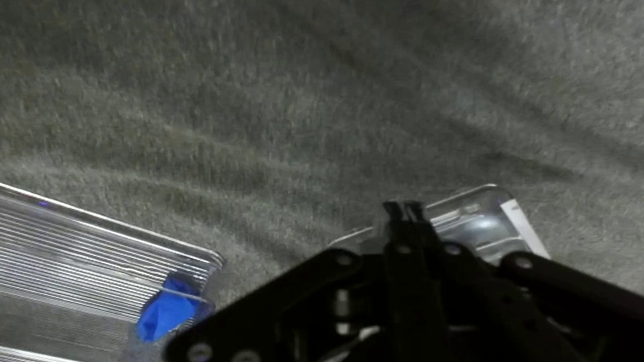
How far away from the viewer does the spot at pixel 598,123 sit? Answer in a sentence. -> The spot at pixel 598,123 sits about 0.207 metres away.
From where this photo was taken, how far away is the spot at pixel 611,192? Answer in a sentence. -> I'd say 0.237 metres.
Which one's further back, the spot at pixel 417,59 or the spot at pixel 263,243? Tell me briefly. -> Farther: the spot at pixel 263,243
